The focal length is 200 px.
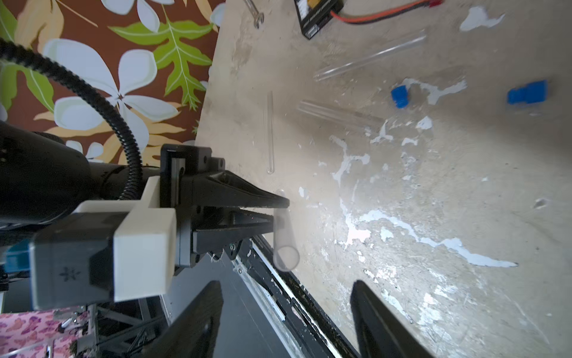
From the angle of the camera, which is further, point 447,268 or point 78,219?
point 447,268

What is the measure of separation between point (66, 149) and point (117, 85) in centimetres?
49.0

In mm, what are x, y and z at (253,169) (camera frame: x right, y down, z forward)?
(-66, -18, 433)

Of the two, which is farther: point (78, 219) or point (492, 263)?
point (492, 263)

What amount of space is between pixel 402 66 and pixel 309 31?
0.523ft

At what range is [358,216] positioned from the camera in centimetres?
27.4

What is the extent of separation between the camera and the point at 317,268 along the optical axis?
31.8cm

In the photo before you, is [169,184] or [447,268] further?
[447,268]

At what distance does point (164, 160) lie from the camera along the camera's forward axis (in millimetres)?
154

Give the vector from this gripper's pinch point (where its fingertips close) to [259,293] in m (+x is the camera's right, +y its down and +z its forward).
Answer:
(-0.053, 0.168, 0.315)

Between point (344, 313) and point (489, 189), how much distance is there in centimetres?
22.3

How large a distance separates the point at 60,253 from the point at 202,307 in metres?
0.056

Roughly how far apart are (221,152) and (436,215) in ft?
1.541

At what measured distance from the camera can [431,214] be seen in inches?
8.59

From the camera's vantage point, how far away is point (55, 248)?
7.5cm

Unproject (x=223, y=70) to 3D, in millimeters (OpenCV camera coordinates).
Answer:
(-161, -265, 528)

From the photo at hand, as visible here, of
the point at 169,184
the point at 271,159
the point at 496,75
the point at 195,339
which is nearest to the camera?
the point at 195,339

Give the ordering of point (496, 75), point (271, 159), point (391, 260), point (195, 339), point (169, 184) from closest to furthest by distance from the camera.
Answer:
point (195, 339)
point (169, 184)
point (496, 75)
point (391, 260)
point (271, 159)

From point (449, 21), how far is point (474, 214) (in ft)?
0.612

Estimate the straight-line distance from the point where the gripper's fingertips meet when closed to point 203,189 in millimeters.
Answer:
98

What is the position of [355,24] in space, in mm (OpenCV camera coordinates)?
(99, -200, 280)

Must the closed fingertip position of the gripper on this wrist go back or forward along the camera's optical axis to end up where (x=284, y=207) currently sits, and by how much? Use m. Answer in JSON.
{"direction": "forward", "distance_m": 0.087}

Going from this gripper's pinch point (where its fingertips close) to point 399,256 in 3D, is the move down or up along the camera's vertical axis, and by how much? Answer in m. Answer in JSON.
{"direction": "down", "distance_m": 0.036}

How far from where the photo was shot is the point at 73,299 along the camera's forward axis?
78 millimetres

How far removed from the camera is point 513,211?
0.177m

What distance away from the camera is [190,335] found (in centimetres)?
6.7

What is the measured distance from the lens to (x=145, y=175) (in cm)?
17.0
